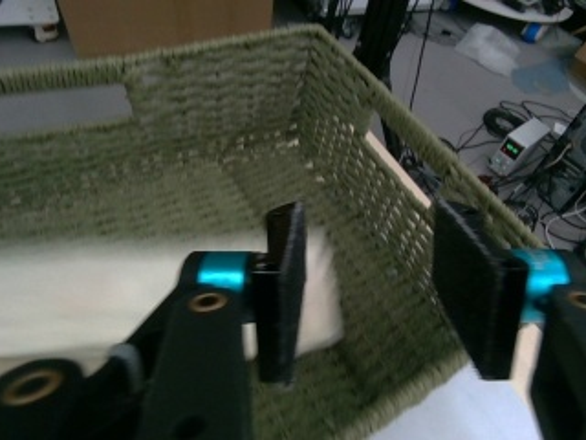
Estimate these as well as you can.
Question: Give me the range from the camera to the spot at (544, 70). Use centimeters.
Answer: 201.2 centimeters

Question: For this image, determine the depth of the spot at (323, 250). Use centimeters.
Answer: 31.3 centimeters

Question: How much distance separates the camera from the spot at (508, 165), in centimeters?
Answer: 134.0 centimeters

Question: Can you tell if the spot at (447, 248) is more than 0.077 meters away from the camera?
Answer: yes

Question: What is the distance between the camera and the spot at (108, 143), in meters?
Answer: 0.301 meters

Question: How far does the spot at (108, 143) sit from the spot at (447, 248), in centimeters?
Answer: 27.2 centimeters

